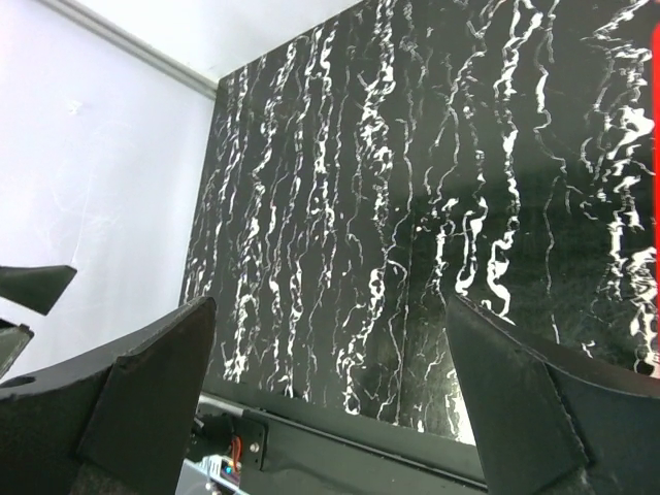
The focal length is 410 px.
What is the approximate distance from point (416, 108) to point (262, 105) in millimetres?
399

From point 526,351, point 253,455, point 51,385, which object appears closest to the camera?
point 51,385

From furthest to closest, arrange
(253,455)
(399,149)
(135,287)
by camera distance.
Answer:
(135,287) > (253,455) > (399,149)

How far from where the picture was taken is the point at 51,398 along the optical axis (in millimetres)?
63

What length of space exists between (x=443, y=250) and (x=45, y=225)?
29.25 inches

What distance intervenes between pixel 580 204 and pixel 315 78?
53.2 centimetres

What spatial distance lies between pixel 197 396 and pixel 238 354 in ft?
2.10

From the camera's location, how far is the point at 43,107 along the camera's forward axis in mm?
773

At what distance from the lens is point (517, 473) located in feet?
0.30

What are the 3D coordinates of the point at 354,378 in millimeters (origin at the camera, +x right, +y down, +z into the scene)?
(28, 178, 566)

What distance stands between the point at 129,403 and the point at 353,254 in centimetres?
53.5

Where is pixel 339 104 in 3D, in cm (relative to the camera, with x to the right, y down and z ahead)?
(1.0, -25.9, 70.8)

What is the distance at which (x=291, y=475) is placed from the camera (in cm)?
59.6

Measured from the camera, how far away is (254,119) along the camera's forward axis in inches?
34.49

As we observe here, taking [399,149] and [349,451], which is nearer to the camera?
[349,451]

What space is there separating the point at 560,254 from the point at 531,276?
3.8cm

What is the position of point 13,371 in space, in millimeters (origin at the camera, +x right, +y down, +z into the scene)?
(-586, 219, 730)

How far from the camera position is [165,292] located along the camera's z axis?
3.077 ft

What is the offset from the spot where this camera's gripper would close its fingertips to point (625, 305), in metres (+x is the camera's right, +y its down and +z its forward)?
(0.281, 0.032, 0.234)

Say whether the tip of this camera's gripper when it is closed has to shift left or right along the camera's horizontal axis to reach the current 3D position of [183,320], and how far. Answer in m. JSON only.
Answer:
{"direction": "left", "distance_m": 0.042}

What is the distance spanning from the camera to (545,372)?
8.1cm

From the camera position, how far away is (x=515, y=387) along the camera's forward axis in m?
0.09

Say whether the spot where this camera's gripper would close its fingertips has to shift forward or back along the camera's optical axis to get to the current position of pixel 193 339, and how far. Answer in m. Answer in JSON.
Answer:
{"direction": "back", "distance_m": 0.025}

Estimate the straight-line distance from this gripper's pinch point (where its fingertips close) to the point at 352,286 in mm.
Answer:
457

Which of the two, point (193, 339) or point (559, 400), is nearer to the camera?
point (559, 400)

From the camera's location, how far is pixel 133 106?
35.41 inches

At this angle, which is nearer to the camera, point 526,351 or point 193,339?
point 526,351
